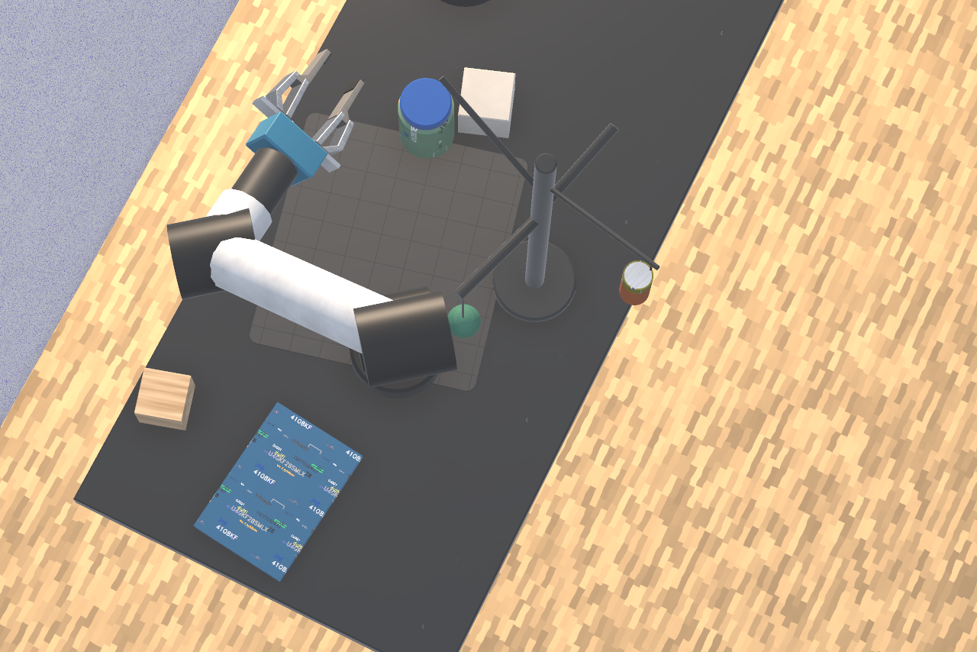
Please report the distance between the lens and the ball @ (464, 323).
Options: 4.51 meters | 2.94 meters
2.94 meters
Looking at this photo, what's the depth of the jar @ (426, 118)?
Options: 0.35 meters | 3.06 meters | 0.73 meters | 1.49 meters
3.06 meters
Between the ball @ (464, 323) and the block @ (165, 398), how far is it?
Options: 0.38 meters | 1.62 meters | 0.79 meters | 3.32 meters
0.38 meters
How far do you reckon the cube @ (487, 101) is from the jar @ (426, 118)?
Options: 0.10 meters | 0.24 meters | 0.38 meters | 0.16 meters
0.10 meters
How far away does the surface at (205, 201) sit from the point where this was shot?
Options: 2.08 meters | 15.56 meters | 7.96 meters | 4.07 meters
4.07 meters
For the surface at (953, 130) and the cube @ (487, 101), whose distance to the camera is larger?
Options: the surface at (953, 130) | the cube @ (487, 101)
the surface at (953, 130)
What's the camera's distance to the block @ (165, 398)?
Options: 3.04 meters | 1.99 meters
3.04 meters
